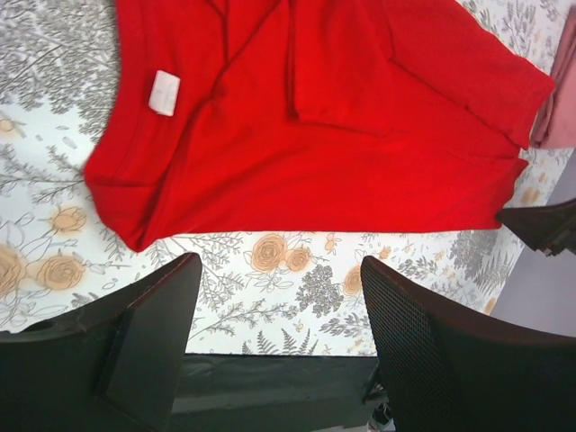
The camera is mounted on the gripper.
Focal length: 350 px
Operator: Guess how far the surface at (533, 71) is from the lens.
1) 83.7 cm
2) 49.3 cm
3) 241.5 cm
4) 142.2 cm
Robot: 2)
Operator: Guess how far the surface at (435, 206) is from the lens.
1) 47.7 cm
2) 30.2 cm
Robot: 1)
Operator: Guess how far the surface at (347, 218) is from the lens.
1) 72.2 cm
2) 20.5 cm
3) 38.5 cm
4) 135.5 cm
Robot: 3)
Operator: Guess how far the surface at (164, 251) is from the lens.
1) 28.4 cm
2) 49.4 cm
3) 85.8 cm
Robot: 1)
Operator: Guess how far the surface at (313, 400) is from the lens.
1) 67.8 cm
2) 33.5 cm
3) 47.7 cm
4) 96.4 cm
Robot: 3)
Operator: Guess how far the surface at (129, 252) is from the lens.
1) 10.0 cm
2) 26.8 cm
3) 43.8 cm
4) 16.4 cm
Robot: 2)
